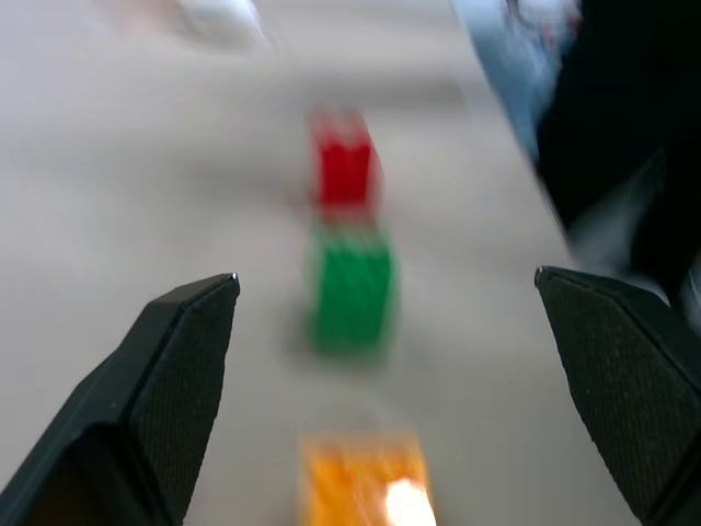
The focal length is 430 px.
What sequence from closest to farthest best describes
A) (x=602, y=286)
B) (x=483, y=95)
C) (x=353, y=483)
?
(x=602, y=286)
(x=353, y=483)
(x=483, y=95)

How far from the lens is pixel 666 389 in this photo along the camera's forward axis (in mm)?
61

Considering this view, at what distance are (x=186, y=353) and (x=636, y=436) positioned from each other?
0.239ft

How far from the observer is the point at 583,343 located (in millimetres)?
82

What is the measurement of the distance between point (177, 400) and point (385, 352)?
0.12 meters

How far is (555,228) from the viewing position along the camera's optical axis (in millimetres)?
283

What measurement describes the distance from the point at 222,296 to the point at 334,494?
0.215ft

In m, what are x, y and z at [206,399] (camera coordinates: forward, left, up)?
(0.078, 0.026, -0.025)

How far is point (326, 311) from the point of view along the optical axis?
0.17 meters

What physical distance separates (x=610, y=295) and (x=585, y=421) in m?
0.03

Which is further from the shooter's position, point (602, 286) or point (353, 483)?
point (353, 483)

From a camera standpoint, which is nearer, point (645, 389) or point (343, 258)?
point (645, 389)

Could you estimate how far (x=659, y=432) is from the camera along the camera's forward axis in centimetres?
6.2

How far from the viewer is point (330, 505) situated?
0.12 metres

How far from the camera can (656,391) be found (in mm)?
63

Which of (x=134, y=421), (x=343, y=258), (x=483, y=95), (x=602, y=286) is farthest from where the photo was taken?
(x=483, y=95)

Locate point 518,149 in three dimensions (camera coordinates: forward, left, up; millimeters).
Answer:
(381, -148, 100)

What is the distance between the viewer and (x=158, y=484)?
6.1 centimetres

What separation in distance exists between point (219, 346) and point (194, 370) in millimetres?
14

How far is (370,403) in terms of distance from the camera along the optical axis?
163 mm

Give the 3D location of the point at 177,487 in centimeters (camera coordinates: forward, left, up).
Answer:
(6.6, 2.7, -3.5)

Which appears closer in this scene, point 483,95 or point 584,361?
point 584,361

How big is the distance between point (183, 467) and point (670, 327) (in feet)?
0.26
